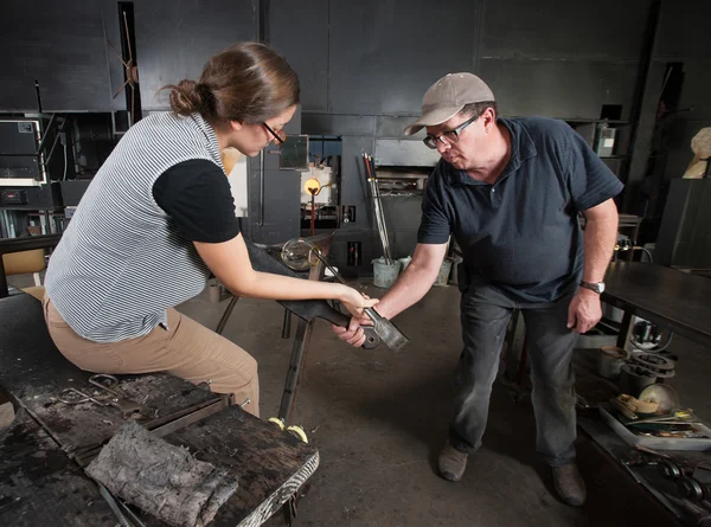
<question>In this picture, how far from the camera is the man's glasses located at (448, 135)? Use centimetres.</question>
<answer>Approx. 137.6 centimetres</answer>
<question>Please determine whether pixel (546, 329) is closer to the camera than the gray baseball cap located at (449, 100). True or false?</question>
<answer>False</answer>
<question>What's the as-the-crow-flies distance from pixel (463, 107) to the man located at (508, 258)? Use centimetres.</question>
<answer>Approx. 49.2 centimetres</answer>
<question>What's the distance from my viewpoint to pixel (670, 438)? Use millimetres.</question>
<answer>Approx. 1659 millimetres</answer>
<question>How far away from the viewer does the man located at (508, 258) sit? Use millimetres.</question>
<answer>Approx. 1490 millimetres</answer>
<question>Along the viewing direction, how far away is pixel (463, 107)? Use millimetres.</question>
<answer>Approx. 1341 millimetres</answer>
